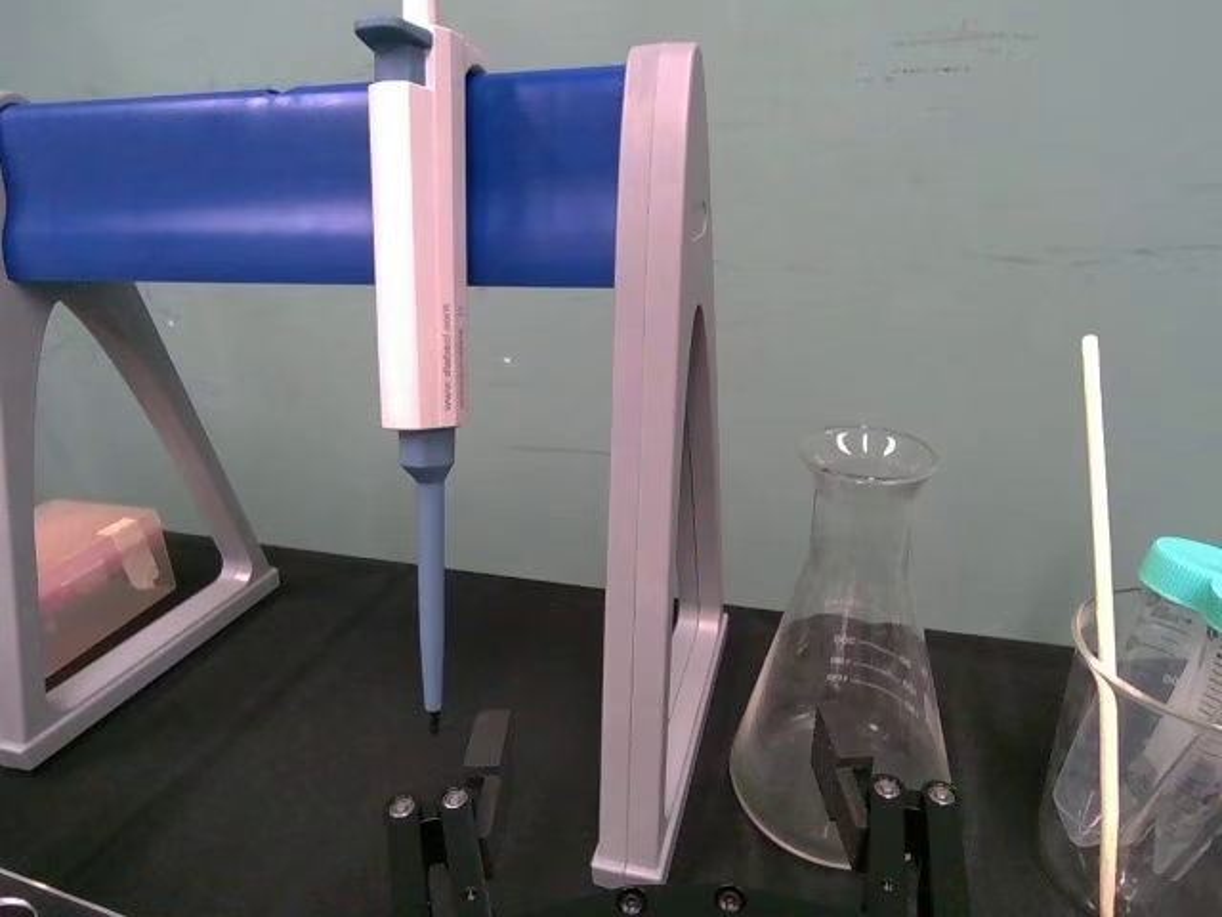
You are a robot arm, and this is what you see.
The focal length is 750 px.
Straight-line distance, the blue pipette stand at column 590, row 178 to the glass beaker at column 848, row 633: 168 millimeters.
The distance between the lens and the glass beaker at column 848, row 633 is 247 millimeters.
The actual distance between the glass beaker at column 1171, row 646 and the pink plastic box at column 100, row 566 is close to 498 millimeters.
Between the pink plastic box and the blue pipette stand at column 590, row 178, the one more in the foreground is the blue pipette stand.
